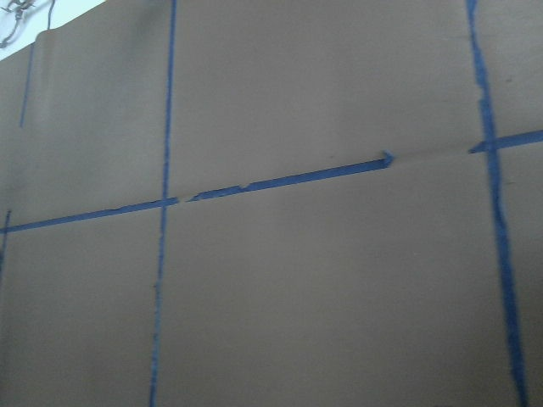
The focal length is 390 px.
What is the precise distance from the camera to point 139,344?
1.671 feet

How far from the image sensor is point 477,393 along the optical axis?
1.049ft

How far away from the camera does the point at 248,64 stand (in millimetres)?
511

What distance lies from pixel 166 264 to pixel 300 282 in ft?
0.64

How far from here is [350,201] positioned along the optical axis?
40.5 centimetres

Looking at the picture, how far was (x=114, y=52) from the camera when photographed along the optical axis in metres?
0.66

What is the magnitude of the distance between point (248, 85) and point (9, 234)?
0.54 metres

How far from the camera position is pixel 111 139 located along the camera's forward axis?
0.62 m

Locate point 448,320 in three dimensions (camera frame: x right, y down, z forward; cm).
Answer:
(15.3, 10.3, 34.1)

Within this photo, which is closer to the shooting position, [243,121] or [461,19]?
[461,19]

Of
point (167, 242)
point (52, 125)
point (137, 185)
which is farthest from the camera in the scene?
point (52, 125)

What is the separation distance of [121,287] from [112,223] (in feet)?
0.33

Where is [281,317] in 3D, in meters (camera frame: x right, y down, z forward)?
(0.009, 0.123, 0.419)

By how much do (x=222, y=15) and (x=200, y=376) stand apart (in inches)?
18.71

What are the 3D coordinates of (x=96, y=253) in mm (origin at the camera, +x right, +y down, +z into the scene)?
(-264, 76, 587)

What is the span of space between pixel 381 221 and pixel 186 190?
0.26 meters

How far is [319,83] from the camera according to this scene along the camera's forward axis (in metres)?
0.45

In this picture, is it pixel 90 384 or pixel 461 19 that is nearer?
pixel 461 19

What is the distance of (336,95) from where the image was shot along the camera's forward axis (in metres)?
0.44

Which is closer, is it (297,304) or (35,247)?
(297,304)

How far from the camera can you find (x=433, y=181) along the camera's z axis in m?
0.37

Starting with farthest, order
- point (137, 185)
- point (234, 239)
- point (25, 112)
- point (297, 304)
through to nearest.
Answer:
point (25, 112)
point (137, 185)
point (234, 239)
point (297, 304)

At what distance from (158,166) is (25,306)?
0.35 meters
